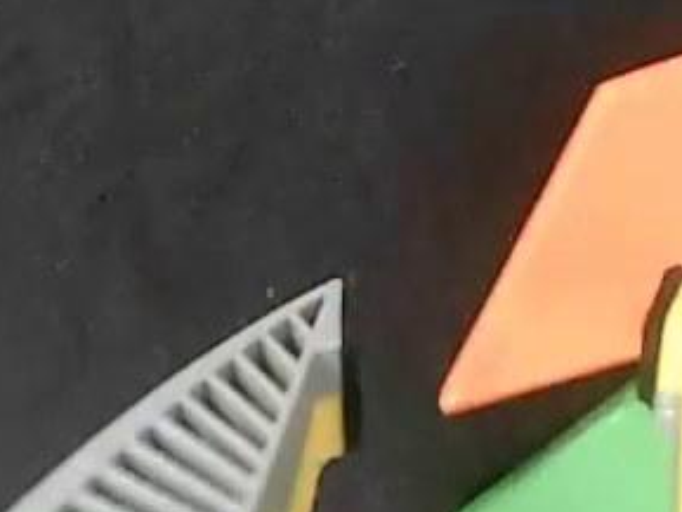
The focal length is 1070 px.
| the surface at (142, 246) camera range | 14.7cm |
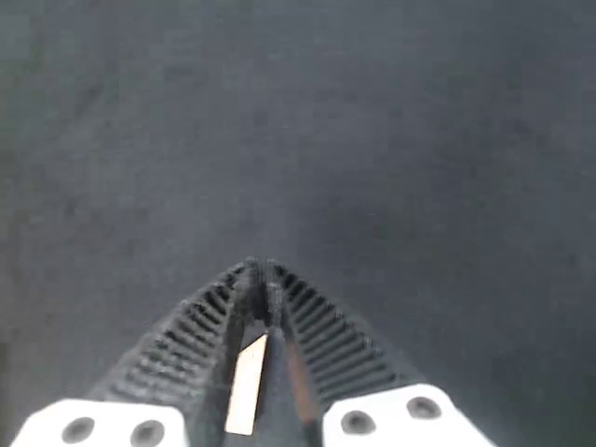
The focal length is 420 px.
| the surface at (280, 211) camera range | 16.1cm |
